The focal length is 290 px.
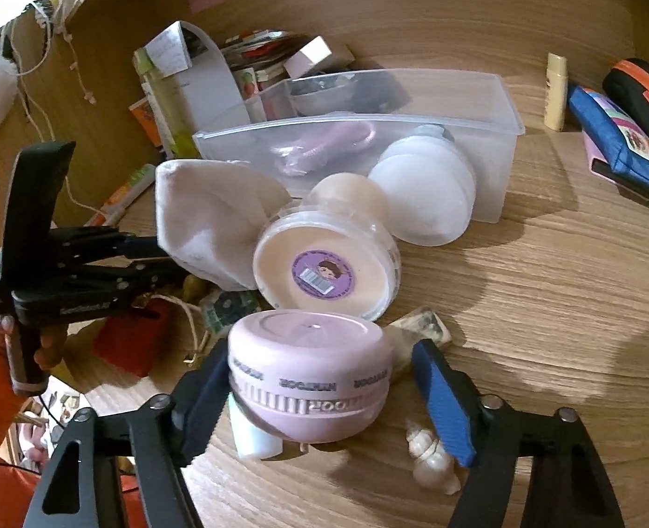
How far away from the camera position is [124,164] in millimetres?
396

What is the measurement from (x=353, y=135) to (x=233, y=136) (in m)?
0.102

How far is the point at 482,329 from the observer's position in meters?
0.129

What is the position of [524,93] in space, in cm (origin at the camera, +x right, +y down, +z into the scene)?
(27.3, -23.5, 26.9)

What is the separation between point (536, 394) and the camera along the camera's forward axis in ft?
0.321

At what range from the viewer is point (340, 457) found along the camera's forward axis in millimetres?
106

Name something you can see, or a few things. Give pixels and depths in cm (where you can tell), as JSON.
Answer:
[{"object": "shell", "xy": [431, 456], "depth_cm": 8.5}, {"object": "round pink case", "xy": [312, 379], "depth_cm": 7.6}, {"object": "blue pouch", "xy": [631, 152]}, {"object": "round cream tub", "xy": [324, 264], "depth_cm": 12.6}, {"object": "white puff", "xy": [422, 194], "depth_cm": 14.9}]

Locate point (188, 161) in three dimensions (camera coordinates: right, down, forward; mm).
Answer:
(-52, -40, 98)

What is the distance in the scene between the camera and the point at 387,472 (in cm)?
9.6

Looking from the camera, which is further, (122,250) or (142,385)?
(122,250)

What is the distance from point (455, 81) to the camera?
228mm

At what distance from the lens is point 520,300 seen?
0.133 m

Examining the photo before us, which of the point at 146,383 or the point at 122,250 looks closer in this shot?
the point at 146,383

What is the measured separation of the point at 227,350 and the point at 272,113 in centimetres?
29.6

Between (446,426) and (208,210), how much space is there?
0.391 feet

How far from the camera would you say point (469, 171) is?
14.2 cm

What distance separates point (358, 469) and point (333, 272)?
0.089 metres
